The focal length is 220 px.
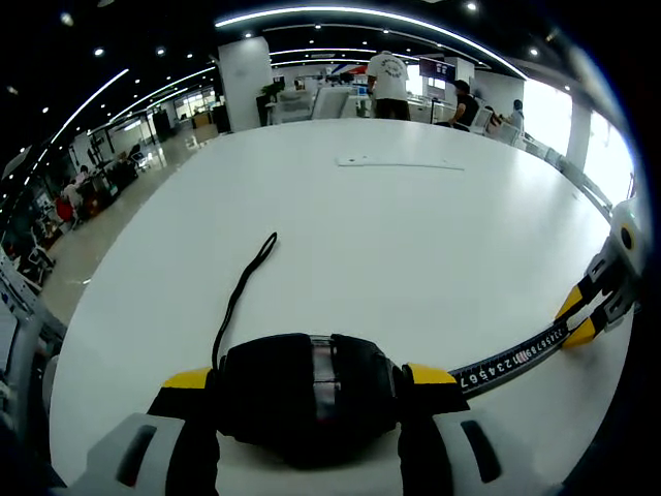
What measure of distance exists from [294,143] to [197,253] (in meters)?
0.431

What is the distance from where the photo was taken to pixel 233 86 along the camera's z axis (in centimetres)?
369.5

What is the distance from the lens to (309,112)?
239.9 centimetres

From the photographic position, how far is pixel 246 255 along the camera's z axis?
0.230 m

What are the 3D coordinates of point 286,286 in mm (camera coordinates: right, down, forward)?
(-29, 23, 197)

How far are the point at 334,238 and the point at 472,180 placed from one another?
35.0 cm

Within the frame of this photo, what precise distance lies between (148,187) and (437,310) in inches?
153.06

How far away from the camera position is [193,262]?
0.228m

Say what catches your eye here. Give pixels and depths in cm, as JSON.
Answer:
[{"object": "black tape measure case", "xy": [311, 397], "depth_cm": 6.0}]

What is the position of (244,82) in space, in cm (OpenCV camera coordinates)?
(-176.2, -423.4, 369.0)

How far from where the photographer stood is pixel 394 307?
0.174 m

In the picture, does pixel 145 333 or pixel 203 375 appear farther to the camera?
pixel 145 333

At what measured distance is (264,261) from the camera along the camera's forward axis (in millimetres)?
221

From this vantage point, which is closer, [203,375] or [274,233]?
[203,375]

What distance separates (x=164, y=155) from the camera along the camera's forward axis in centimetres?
354.1

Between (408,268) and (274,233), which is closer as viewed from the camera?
(408,268)

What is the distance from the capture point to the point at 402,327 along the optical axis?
16.1cm

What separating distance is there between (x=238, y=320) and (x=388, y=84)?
2.798 m
